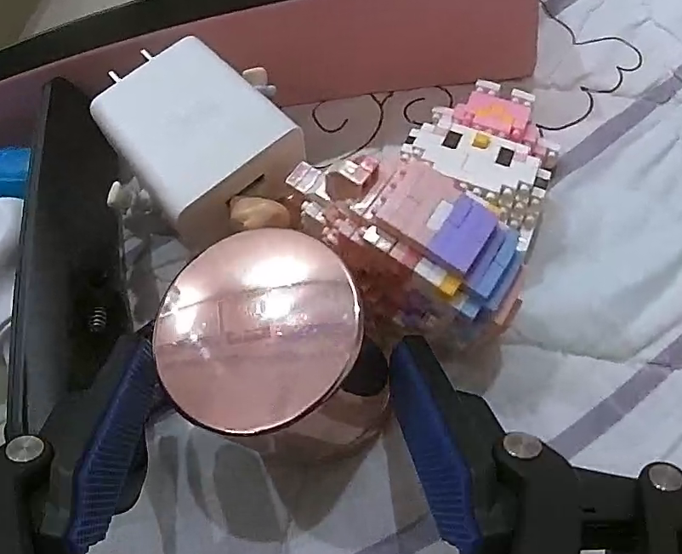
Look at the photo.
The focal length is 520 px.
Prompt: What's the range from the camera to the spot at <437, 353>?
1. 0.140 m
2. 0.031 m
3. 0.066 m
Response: 1. 0.140 m

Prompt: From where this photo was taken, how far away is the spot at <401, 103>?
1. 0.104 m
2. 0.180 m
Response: 2. 0.180 m

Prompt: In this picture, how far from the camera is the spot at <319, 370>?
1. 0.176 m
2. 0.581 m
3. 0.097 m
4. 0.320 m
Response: 3. 0.097 m

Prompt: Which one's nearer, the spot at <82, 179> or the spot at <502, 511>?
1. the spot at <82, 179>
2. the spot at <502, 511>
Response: 2. the spot at <502, 511>

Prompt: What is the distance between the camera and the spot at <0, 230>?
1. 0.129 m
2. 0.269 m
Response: 1. 0.129 m

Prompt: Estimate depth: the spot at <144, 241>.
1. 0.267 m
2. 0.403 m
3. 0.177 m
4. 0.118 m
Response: 3. 0.177 m

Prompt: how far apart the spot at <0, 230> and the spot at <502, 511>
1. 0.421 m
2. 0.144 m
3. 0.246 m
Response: 2. 0.144 m

